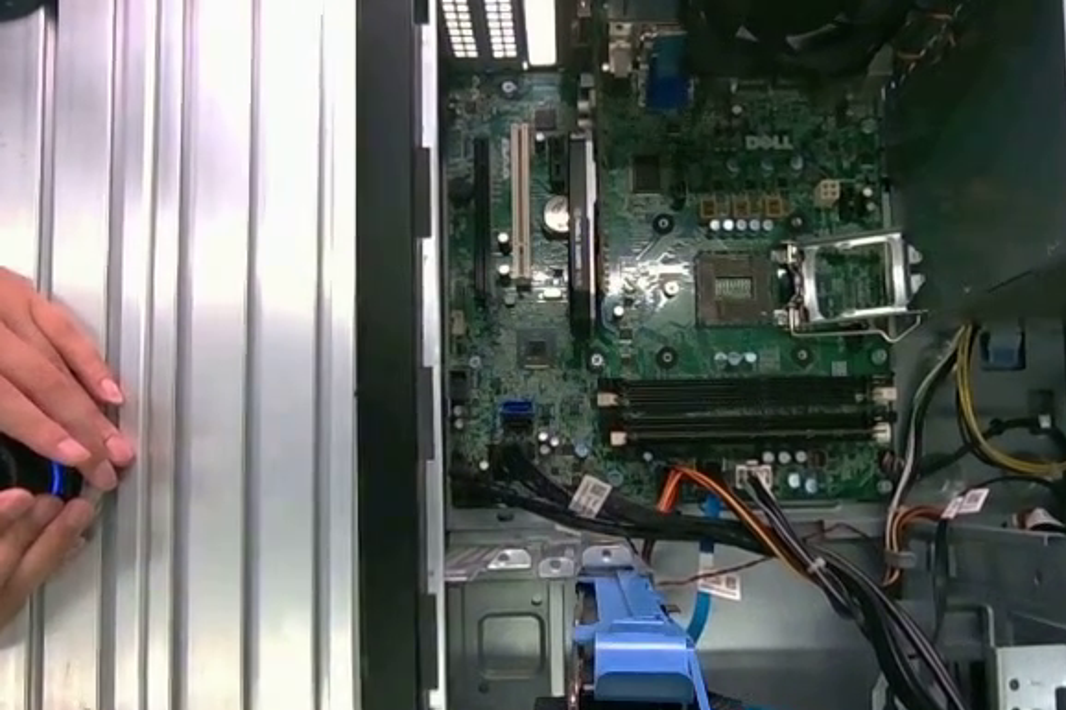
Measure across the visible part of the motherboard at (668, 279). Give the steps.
Real span: about 22.2 cm
Opposite edges: (668, 37), (668, 463)
Span in pixels = 463 - 37 = 426 px
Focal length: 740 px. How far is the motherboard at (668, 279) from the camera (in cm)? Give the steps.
Distance = focal length * real span / span in pixels = 740 * 22.2 / 426 = 38.6 cm
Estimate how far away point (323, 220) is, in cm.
42.6
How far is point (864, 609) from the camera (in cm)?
33.5
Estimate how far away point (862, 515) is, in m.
0.41
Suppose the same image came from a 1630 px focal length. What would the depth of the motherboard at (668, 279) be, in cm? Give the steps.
Distance = focal length * real span / span in pixels = 1630 * 22.2 / 426 = 84.9 cm
